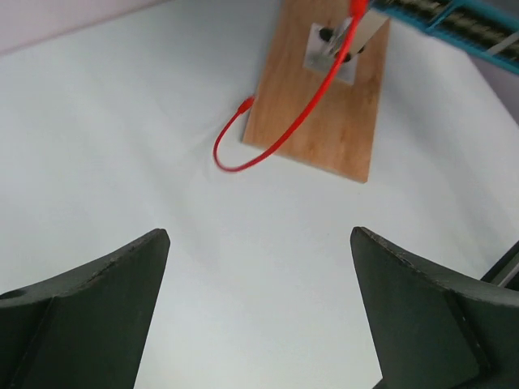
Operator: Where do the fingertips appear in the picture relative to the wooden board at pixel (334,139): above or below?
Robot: below
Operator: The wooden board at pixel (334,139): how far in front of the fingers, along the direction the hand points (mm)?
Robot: 331
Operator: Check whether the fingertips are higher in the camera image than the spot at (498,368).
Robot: yes
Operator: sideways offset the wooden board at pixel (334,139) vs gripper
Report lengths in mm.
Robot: right: 124
